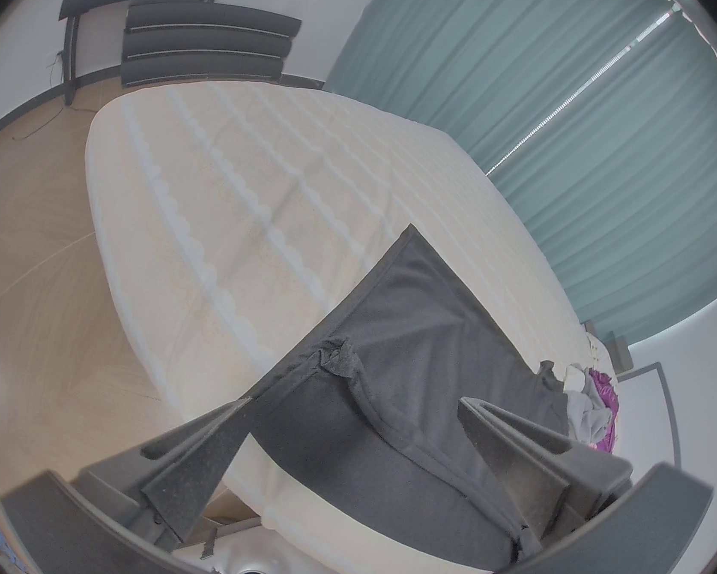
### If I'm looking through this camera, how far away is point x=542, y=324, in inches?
20.0 inches

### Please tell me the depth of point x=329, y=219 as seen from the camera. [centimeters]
25.5 centimeters

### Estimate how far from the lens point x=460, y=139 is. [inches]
50.1 inches

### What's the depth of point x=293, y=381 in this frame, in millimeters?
158 millimeters

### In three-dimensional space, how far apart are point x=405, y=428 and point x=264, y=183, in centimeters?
29.5 centimeters

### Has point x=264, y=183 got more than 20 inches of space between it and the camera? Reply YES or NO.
NO

